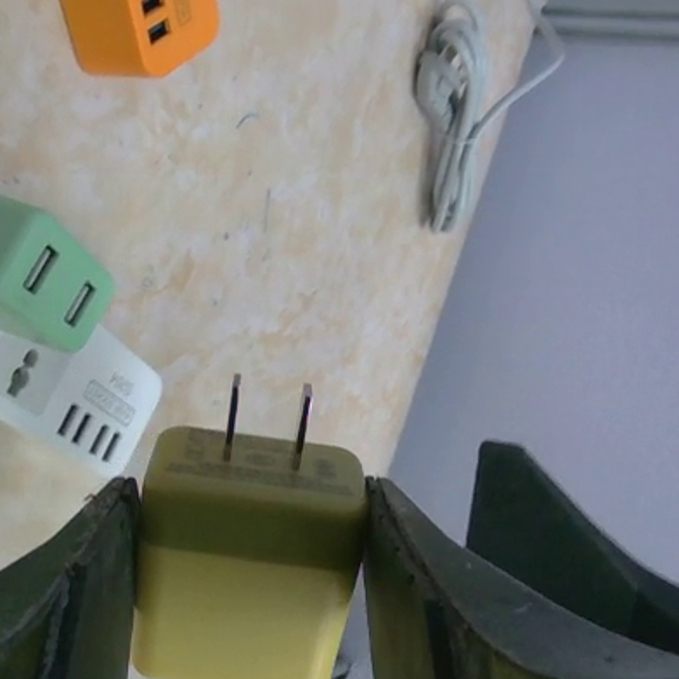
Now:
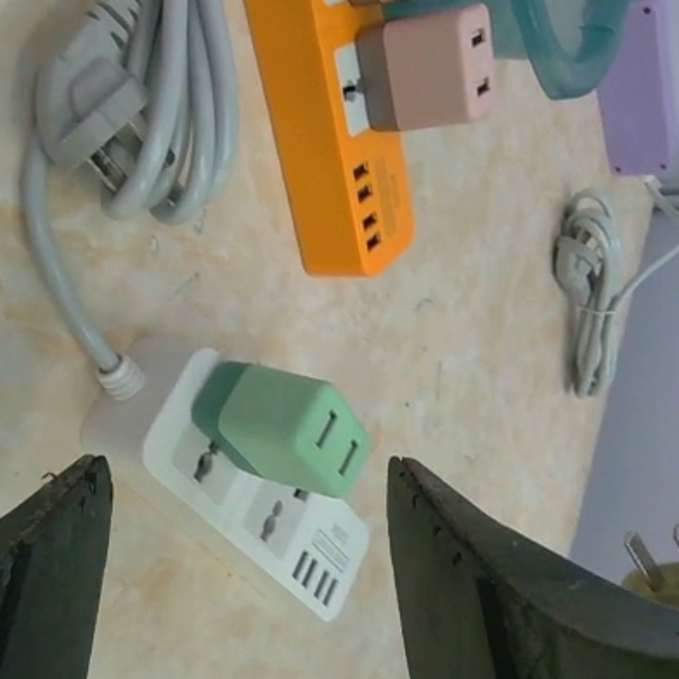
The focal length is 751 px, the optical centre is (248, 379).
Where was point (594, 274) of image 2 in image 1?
[457, 97]
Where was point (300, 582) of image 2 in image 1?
[69, 439]
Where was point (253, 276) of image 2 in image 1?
[1, 68]
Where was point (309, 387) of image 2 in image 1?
[19, 216]
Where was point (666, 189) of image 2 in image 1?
[550, 8]
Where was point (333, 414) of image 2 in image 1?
[52, 251]
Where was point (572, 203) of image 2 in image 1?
[440, 12]
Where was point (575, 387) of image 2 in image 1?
[431, 221]
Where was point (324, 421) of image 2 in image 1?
[40, 259]
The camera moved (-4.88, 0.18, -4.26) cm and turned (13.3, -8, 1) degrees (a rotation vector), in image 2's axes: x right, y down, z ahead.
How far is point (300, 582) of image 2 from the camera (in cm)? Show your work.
In image 1: (69, 439)
Lens distortion: small
Without the rotation = (69, 439) rotated by (-13.3, 8, -1) degrees = (174, 620)
Disparity in x = 174 − 300 = -126 px
Pixels from centre = 174 − 248 = -74 px
Depth = (focal length × move right − pixels from centre × move ahead) ÷ disparity = (751 × (-4.88) − (-74) × (-4.26)) ÷ (-126) = (-3664.88 − 315.24) ÷ (-126) = -3980.12 ÷ (-126) = 31.6 cm
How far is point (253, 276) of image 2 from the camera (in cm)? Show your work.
In image 1: (1, 68)
Lens distortion: small
Without the rotation = (1, 68) rotated by (-13.3, 8, -1) degrees = (121, 267)
Disparity in x = 121 − 253 = -132 px
Pixels from centre = 121 − 248 = -127 px
Depth = (focal length × move right − pixels from centre × move ahead) ÷ disparity = (751 × (-4.88) − (-127) × (-4.26)) ÷ (-132) = (-3664.88 − 541.02) ÷ (-132) = -4205.9 ÷ (-132) = 31.9 cm
